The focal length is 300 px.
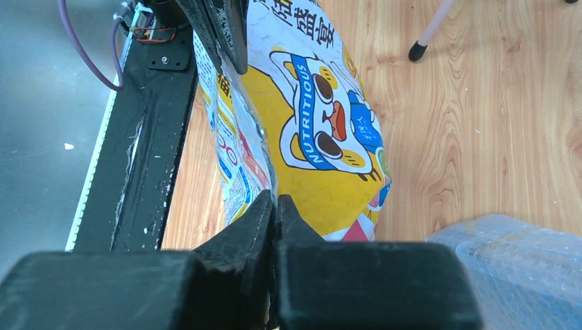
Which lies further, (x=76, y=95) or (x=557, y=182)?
(x=76, y=95)

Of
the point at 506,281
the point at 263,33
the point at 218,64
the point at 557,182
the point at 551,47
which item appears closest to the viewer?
the point at 218,64

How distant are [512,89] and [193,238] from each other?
489 millimetres

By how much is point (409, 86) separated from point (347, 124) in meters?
0.25

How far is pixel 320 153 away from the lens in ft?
0.64

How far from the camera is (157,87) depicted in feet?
1.50

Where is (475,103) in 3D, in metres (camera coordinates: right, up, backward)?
(0.260, 0.087, -0.419)

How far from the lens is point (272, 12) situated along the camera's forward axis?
0.719 feet

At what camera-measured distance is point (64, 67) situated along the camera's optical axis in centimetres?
47.8

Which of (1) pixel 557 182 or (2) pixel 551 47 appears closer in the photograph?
(1) pixel 557 182

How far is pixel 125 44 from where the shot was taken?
48.1 centimetres

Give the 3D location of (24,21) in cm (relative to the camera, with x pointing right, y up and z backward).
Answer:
(-46.5, 25.0, -50.8)

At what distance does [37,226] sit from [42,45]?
0.30 meters

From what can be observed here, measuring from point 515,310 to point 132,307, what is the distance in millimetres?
310

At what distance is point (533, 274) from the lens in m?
0.22

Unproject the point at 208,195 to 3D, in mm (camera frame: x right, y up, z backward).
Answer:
(-114, -42, -411)

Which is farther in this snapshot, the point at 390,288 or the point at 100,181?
the point at 100,181

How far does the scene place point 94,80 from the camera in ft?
1.53

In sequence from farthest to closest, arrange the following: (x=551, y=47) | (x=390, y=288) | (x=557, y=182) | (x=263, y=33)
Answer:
(x=551, y=47)
(x=557, y=182)
(x=263, y=33)
(x=390, y=288)

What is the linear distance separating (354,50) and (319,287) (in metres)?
0.47

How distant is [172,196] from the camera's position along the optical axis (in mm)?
415

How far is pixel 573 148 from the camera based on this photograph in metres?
0.39

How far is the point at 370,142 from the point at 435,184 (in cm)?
20.5
